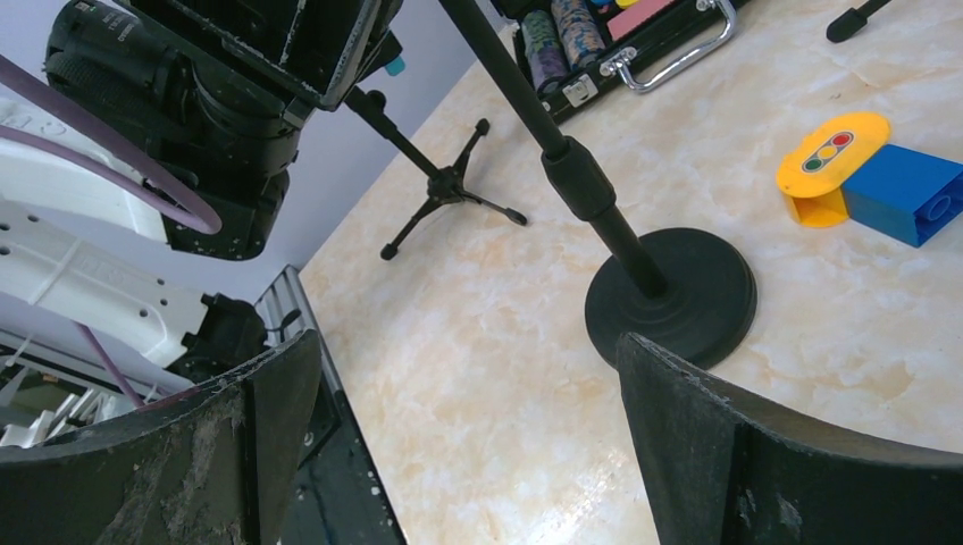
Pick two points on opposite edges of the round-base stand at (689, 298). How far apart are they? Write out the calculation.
Actual size ≈ 10.8 cm
Opposite edges: (587, 295), (755, 300)
Size in the image = √((755 − 587)² + (300 − 295)²) = 168 px
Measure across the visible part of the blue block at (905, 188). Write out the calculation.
Actual size ≈ 4.3 cm
Opposite edges: (890, 235), (917, 153)
Size in the image = √((917 − 890)² + (235 − 153)²) = 86 px
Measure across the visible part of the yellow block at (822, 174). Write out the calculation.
Actual size ≈ 6.7 cm
Opposite edges: (798, 222), (854, 113)
Size in the image = √((854 − 798)² + (222 − 113)²) = 123 px
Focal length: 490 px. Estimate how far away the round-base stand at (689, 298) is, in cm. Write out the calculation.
Distance from the camera = focal length × actual size / size in the image = 490 × 10.8 / 168 = 31.5 cm
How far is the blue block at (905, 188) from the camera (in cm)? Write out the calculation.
Distance from the camera = focal length × actual size / size in the image = 490 × 4.3 / 86 = 24.5 cm
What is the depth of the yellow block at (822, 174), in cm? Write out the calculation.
Distance from the camera = focal length × actual size / size in the image = 490 × 6.7 / 123 = 26.7 cm
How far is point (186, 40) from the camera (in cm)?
20.0
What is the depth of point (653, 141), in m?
0.42
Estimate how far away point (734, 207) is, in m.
0.34
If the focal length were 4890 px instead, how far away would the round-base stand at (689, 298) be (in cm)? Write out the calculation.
Distance from the camera = focal length × actual size / size in the image = 4890 × 10.8 / 168 = 314.4 cm
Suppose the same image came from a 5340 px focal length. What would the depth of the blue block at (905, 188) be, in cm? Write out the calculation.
Distance from the camera = focal length × actual size / size in the image = 5340 × 4.3 / 86 = 267.0 cm
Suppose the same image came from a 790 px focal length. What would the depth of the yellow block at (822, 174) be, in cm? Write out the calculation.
Distance from the camera = focal length × actual size / size in the image = 790 × 6.7 / 123 = 43.0 cm
